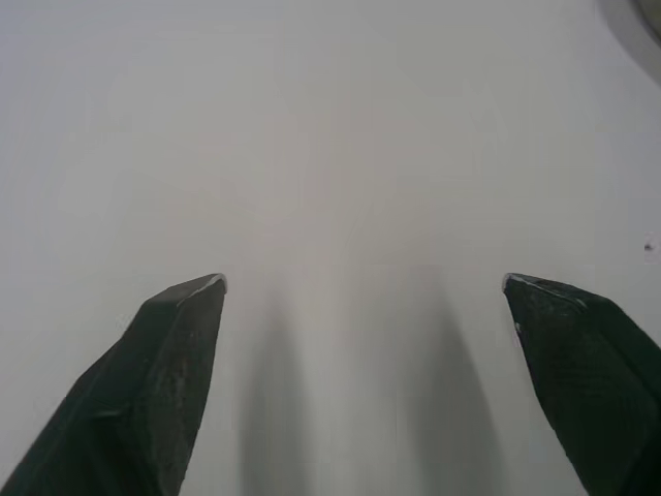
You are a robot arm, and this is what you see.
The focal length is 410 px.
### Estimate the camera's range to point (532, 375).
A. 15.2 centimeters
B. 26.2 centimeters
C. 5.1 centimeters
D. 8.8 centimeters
D.

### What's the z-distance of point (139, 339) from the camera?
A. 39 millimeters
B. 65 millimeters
B.

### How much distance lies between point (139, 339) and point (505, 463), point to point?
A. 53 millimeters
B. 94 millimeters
B.

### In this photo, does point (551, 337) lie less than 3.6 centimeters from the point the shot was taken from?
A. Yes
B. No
B.

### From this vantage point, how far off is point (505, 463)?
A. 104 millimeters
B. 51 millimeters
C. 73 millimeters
A.

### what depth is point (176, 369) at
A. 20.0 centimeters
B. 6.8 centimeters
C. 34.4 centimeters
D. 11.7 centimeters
B.

